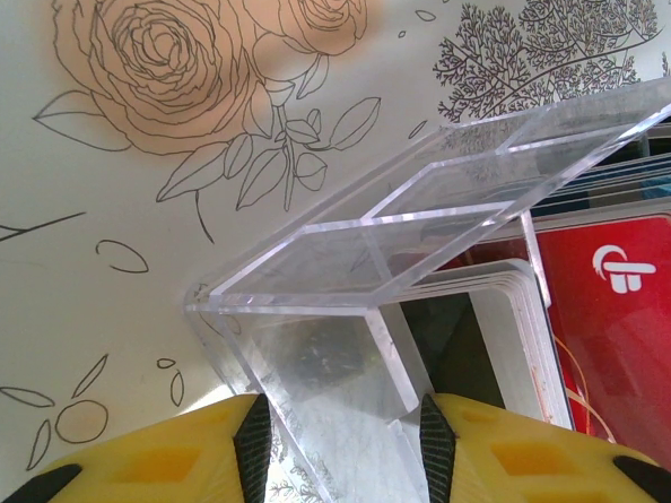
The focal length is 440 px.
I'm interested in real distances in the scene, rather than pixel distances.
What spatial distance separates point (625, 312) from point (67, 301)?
0.346 ft

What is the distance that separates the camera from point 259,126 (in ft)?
0.333

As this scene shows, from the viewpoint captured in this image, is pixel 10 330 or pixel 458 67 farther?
pixel 458 67

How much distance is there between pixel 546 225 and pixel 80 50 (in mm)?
92

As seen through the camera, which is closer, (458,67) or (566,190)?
(566,190)

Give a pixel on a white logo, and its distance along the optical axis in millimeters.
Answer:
(624, 269), 78 millimeters

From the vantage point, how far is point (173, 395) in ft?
0.321

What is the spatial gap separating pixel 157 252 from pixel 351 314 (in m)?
0.047

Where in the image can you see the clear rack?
[445,196]

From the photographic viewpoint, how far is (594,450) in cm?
6.4

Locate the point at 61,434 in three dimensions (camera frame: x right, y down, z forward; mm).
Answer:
(-54, 36, 86)

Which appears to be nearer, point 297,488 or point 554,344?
point 554,344

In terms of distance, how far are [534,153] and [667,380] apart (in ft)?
0.174

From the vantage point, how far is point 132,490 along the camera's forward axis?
5.7cm

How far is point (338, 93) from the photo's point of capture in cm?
11.2

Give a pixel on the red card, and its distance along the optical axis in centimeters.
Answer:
(638, 371), 8.4 centimeters

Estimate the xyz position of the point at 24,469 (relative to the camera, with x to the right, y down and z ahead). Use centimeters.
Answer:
(-5.9, 4.2, 8.3)

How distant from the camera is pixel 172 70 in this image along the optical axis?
0.090m

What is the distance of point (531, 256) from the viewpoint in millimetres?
80

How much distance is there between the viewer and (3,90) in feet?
0.246
